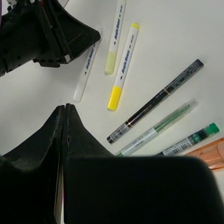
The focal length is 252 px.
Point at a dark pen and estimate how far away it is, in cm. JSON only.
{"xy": [156, 101], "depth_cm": 28.6}
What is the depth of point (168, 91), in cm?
28.0
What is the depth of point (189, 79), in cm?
27.2
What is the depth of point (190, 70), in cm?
27.0
